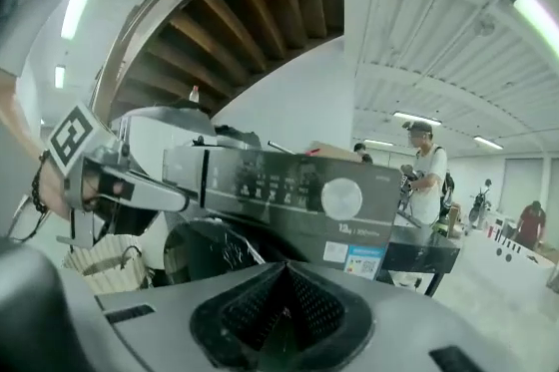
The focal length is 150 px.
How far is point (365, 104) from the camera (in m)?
3.118
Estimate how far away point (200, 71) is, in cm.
116.8
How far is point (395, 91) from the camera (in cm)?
225.5
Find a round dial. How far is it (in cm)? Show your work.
Position in the image: (344, 197)
Edge pixels: (321, 198), (362, 198)
Span in the image = 362 - 321 = 41 px
Real span ≈ 6.5 cm
Depth = focal length × real span / span in the image = 150 × 6.5 / 41 = 23.8 cm
